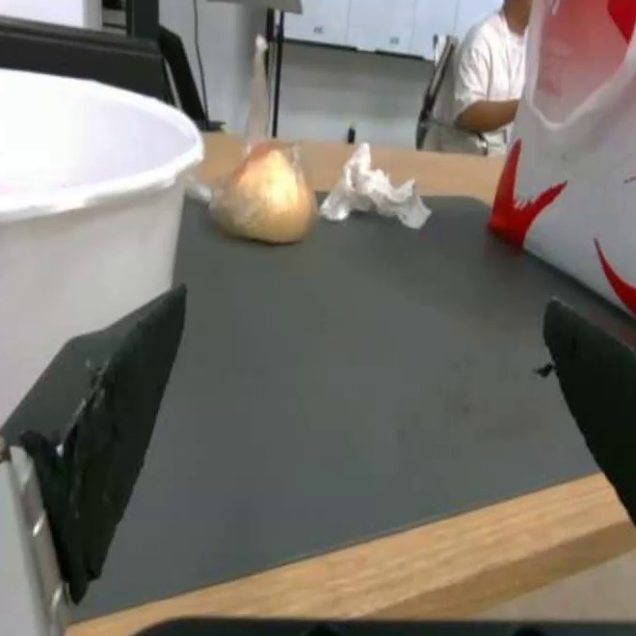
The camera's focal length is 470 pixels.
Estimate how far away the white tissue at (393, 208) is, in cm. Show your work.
True span ≈ 9.8 cm
Endpoints: (340, 177), (422, 225)
Apparent span = √((422 − 340)² + (225 − 177)²) = 95 px
Distance = focal length × true span / apparent span = 470 × 9.8 / 95 = 48.5 cm
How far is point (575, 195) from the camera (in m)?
0.420
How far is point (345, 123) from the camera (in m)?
3.089
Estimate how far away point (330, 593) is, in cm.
17.6
